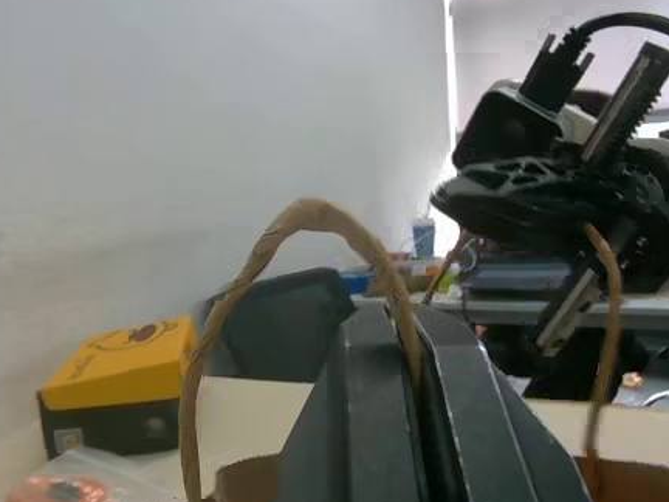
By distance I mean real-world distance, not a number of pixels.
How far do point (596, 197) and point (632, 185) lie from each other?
0.02 m

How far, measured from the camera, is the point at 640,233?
0.794 ft

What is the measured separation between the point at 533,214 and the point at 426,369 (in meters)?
0.16

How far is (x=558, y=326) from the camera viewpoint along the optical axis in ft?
0.86

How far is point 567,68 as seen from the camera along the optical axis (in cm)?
26.5

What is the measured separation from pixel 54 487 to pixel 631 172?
534mm

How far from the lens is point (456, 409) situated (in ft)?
0.22

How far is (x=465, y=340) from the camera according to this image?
78mm

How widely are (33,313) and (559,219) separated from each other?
83.6 cm

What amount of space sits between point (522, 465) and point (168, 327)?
34.56 inches

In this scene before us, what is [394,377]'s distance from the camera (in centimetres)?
7.1

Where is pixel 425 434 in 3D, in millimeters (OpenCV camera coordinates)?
(10, 21, 67)

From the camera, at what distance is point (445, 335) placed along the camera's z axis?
7.9 centimetres

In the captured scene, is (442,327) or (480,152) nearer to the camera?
(442,327)

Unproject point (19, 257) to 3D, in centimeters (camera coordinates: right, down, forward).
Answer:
(-44.8, 1.0, 86.0)

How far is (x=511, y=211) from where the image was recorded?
0.722 feet

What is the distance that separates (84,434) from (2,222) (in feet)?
1.08

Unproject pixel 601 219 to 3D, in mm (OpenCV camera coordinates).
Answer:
(103, -12, 235)

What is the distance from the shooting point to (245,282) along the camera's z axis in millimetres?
121
